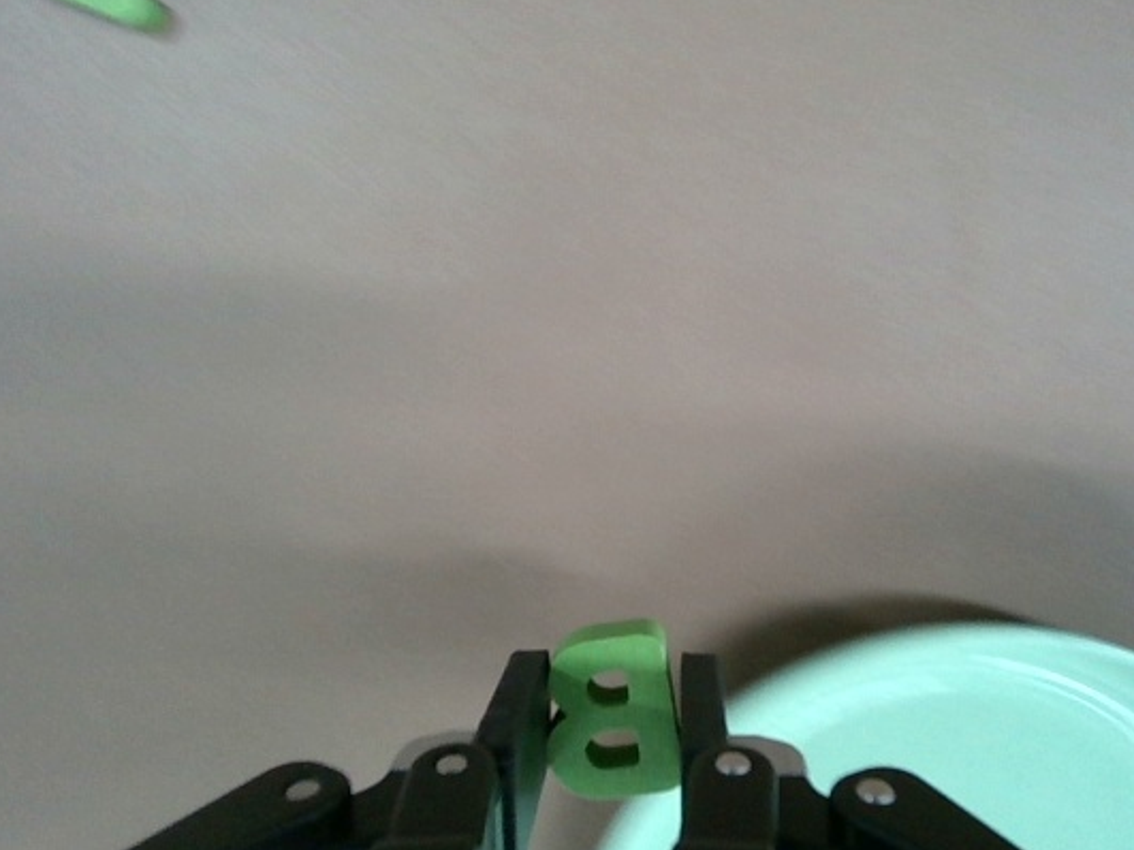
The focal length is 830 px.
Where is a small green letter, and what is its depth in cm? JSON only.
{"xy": [611, 742], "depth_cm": 16.1}
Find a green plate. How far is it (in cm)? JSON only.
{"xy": [1115, 767], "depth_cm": 22.1}
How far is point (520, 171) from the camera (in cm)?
20.2
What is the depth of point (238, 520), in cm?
21.5
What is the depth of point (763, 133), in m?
0.20
